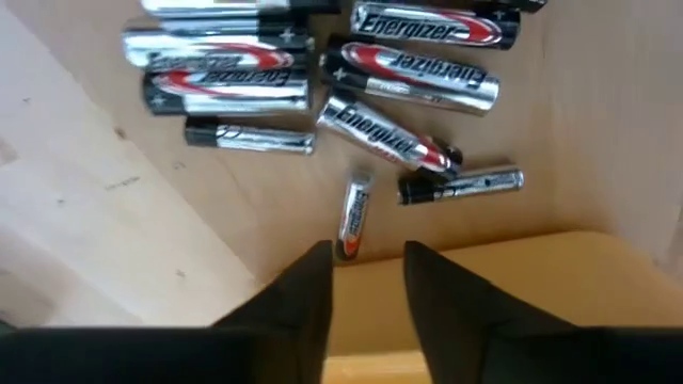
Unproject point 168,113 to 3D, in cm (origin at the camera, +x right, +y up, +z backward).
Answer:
(-5.3, 2.5, -10.3)

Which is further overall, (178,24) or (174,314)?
(174,314)

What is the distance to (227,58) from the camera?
0.304 feet

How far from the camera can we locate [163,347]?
0.034 m

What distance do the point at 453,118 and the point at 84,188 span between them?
0.493 ft

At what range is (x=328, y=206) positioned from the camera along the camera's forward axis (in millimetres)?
143

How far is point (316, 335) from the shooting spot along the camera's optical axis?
70 mm

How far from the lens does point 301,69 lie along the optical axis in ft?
0.312

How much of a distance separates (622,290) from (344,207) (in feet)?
0.310

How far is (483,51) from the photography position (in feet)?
0.331

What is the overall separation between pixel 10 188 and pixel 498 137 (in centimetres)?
19.9

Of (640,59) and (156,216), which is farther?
(156,216)

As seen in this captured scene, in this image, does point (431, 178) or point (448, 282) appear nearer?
point (448, 282)

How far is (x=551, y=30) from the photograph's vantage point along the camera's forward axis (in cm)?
9.7

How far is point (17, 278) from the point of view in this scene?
0.189m

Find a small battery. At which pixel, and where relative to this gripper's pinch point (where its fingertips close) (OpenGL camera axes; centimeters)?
[354,213], offset (-0.6, 1.2, -3.0)

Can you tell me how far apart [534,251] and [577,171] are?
3.3 centimetres

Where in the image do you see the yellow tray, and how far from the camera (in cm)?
[534,288], 11.2 cm

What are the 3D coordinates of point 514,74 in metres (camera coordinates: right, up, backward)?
(0.052, 0.037, -0.105)
